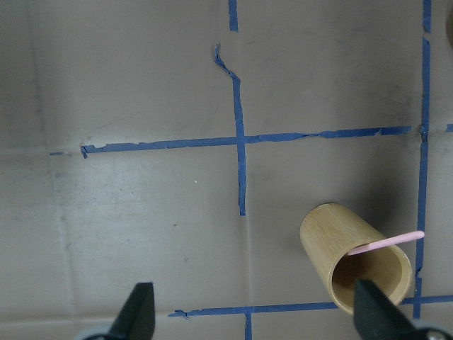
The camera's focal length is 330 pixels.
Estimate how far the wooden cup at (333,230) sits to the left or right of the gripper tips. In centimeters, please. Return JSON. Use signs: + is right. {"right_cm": 10.2}
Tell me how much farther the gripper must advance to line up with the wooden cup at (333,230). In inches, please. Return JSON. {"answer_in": 7.7}
